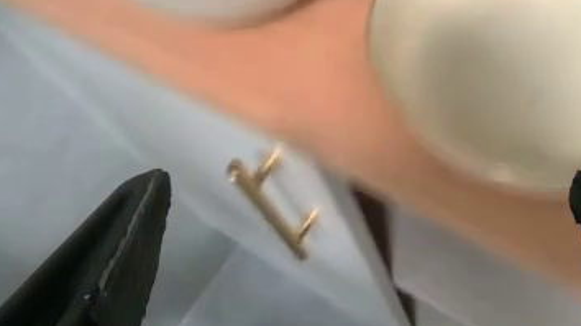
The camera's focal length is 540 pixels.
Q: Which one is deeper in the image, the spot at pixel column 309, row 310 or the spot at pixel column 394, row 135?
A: the spot at pixel column 309, row 310
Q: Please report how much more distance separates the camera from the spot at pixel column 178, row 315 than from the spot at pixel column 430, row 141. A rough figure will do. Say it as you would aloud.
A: eighty-five centimetres
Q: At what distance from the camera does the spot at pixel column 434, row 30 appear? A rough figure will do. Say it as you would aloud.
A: twenty-three centimetres
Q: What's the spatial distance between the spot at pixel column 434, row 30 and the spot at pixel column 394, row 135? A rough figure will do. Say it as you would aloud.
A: five centimetres
